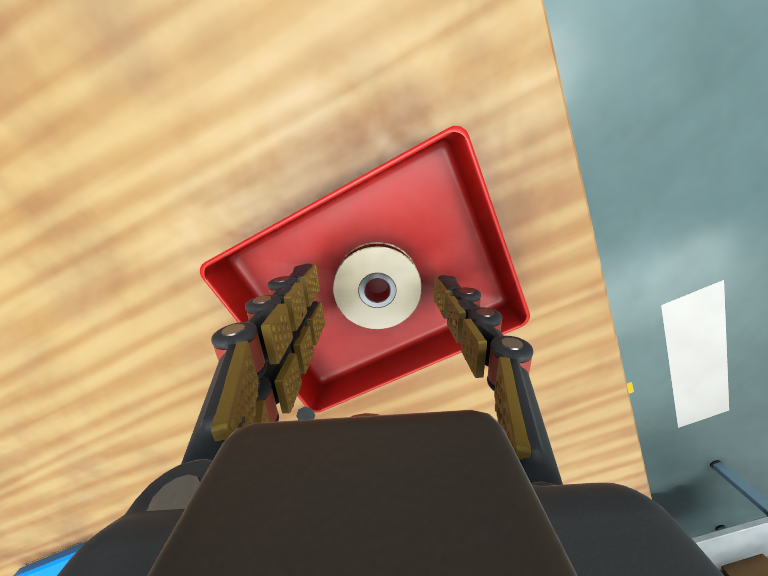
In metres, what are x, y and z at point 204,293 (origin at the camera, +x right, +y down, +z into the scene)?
(-0.133, 0.004, 0.207)

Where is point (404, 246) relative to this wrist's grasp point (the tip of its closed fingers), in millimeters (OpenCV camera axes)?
(18, -38, 26)

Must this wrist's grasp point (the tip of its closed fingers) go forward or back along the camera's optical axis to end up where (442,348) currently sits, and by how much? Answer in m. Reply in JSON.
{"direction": "forward", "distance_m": 0.032}

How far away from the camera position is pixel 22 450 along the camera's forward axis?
26.0 centimetres

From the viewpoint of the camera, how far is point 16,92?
15.9cm

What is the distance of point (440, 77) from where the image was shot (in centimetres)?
16.2

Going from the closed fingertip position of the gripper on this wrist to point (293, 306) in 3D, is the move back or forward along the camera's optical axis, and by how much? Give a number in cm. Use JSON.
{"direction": "back", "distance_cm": 3.7}

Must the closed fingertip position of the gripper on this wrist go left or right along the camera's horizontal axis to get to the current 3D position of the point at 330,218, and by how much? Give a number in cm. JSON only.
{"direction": "left", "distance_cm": 3.2}

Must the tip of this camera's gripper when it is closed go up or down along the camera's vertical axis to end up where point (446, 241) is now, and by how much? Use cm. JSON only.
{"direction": "up", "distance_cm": 4.2}

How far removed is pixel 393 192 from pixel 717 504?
2.916m

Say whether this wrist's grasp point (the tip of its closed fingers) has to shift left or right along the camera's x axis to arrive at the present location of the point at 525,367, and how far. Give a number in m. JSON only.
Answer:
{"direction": "right", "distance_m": 0.055}

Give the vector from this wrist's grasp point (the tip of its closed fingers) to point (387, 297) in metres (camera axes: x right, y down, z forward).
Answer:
(0.006, -0.003, 0.023)

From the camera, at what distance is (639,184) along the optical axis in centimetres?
100.6

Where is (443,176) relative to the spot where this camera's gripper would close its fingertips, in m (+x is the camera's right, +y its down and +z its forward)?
(0.042, -0.080, 0.010)

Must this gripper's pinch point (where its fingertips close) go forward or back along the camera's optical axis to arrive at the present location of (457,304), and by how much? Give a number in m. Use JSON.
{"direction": "back", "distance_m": 0.026}

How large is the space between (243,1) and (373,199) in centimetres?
12.0

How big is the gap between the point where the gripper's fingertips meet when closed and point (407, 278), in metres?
0.031

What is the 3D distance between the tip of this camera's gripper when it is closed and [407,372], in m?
0.061

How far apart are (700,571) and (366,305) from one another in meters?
0.168

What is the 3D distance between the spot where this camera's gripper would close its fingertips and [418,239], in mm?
56
